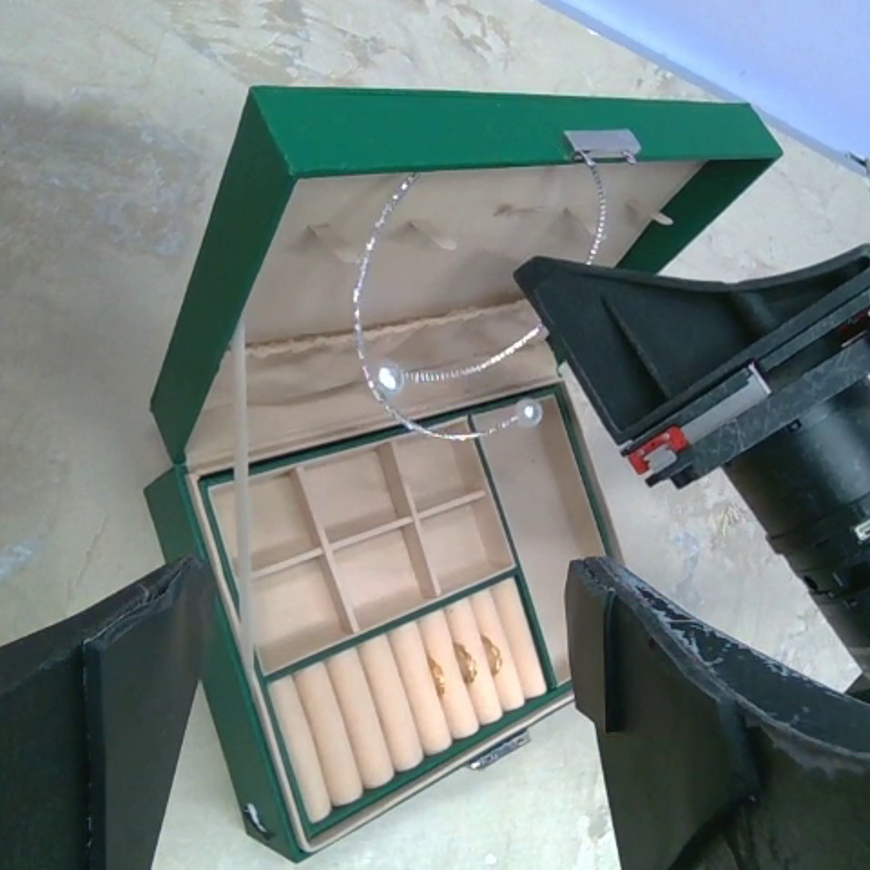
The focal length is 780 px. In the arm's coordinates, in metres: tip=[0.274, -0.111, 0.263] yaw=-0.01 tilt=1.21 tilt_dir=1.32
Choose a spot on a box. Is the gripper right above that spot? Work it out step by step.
Box: pixel (414, 542)
Going straight down, the gripper lands at: (129, 641)
Offset right in the image ≈ 0.119 m
Offset up in the image ≈ 0.049 m
Image right, in the arm's axes = (cos(yaw), sin(yaw)) = (cos(-0.01), sin(-0.01)) = (1.000, -0.010)
Image up, in the arm's axes = (-sin(yaw), cos(yaw)) = (0.010, 1.000)
Move = offset right · image right + offset up · image up = 0.119 · (1.000, -0.010) + 0.049 · (0.010, 1.000) = (0.119, 0.048) m
Goal = tip + move = (0.274, -0.111) + (0.119, 0.048) = (0.393, -0.063) m
Length of the move = √(0.119² + 0.048²) = 0.128 m
Lined up (within 0.02 m)? 0.128 ≥ 0.02, so no
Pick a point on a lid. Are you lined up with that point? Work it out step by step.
Lid: pixel (499, 203)
Going straight down, the gripper lands at: (129, 641)
Offset right in the image ≈ 0.078 m
Offset up in the image ≈ 0.152 m
Image right, in the arm's axes = (cos(yaw), sin(yaw)) = (cos(-0.01), sin(-0.01)) = (1.000, -0.010)
Image up, in the arm's axes = (-sin(yaw), cos(yaw)) = (0.010, 1.000)
Move = offset right · image right + offset up · image up = 0.078 · (1.000, -0.010) + 0.152 · (0.010, 1.000) = (0.080, 0.151) m
Goal = tip + move = (0.274, -0.111) + (0.080, 0.151) = (0.354, 0.040) m
Length of the move = √(0.080² + 0.151²) = 0.171 m
Lined up (within 0.02 m)? 0.171 ≥ 0.02, so no
